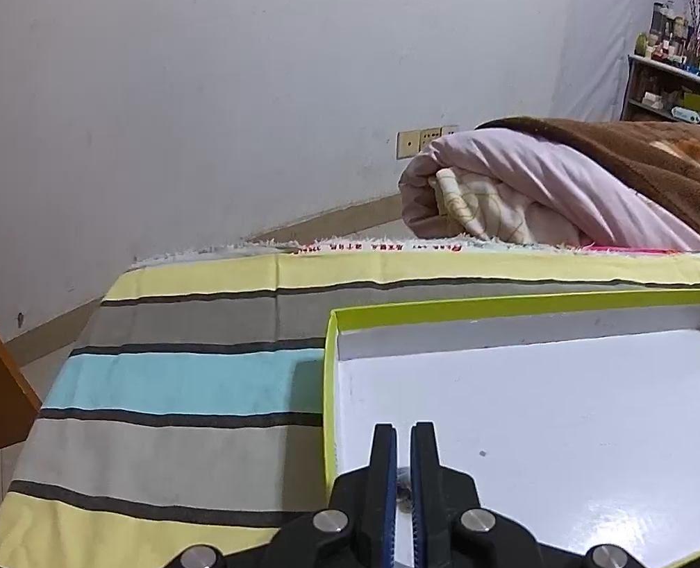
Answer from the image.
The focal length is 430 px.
Question: Depth of pixel <573, 19> from the viewer?
Answer: 1360 mm.

Question: How far does the camera sit from pixel <680, 16>?
Answer: 1518 mm.

Question: 320 mm — is pixel <428, 313> closer than that to the camera?
Answer: Yes.

Question: What's the depth of pixel <642, 16> in this frame?
Answer: 1552 mm.

Question: Going by depth from the camera, is pixel <205, 521> the nearer one relative to pixel <602, 195>?
Answer: Yes.

Question: Give the depth of pixel <497, 234> relative to the camera.
Answer: 528 mm.

Question: Work out how far pixel <497, 234> is from pixel <642, 16>.
Answer: 2192 mm.

